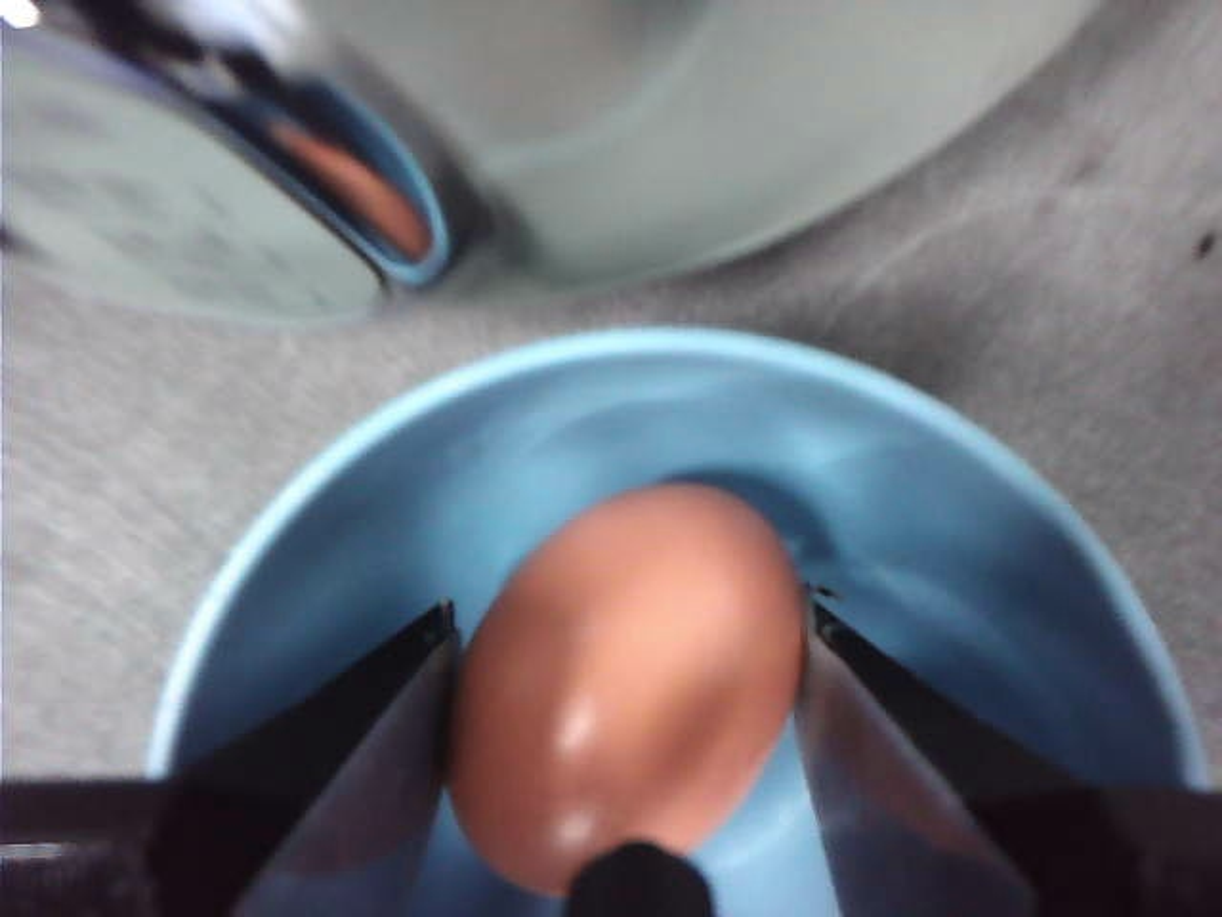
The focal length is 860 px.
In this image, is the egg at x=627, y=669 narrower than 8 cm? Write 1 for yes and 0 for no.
1
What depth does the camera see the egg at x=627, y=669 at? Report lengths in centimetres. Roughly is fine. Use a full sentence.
Along the camera's viewing axis, the egg at x=627, y=669 is 10 cm out.
